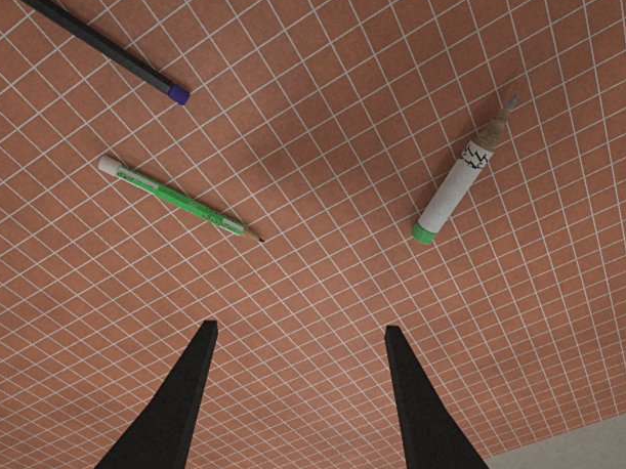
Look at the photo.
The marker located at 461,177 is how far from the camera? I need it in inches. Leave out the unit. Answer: 8.4
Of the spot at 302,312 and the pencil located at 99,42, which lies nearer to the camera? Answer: pencil located at 99,42
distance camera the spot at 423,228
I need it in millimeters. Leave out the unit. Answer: 232
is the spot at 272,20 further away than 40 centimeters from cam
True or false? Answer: false
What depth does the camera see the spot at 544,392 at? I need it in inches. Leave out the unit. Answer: 13.8
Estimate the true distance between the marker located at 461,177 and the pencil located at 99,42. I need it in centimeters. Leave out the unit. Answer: 18.5
